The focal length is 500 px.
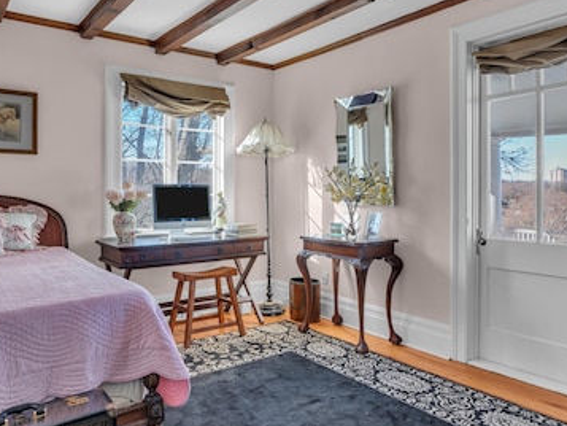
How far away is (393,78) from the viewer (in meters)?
3.87

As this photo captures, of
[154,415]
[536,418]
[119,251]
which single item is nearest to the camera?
[154,415]

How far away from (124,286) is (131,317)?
184 millimetres

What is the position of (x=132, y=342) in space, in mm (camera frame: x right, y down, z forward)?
(-643, 549, 2166)

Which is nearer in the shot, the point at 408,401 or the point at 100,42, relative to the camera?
the point at 408,401

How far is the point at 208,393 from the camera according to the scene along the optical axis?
2996mm

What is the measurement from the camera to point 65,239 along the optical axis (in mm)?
4038

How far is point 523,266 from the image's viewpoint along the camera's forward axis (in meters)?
3.15

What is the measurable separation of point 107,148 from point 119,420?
104 inches

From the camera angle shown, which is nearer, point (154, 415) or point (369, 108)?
point (154, 415)

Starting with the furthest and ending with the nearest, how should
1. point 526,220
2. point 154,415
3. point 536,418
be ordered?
point 526,220, point 536,418, point 154,415

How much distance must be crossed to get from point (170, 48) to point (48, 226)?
181 centimetres

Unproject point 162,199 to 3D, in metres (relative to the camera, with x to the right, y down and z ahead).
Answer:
(-1.04, -0.12, 4.31)

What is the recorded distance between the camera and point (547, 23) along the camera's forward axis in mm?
2912

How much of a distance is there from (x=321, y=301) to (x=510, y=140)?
2216mm

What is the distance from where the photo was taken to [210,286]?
484cm

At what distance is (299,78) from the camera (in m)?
4.87

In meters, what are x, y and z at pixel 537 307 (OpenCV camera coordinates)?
(1.59, 0.59, 3.11)

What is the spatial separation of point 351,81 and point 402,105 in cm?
65

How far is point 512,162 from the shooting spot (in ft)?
10.5

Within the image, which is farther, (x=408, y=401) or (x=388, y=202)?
(x=388, y=202)

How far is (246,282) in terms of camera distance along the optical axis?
503 cm

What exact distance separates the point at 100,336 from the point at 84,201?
2364 mm
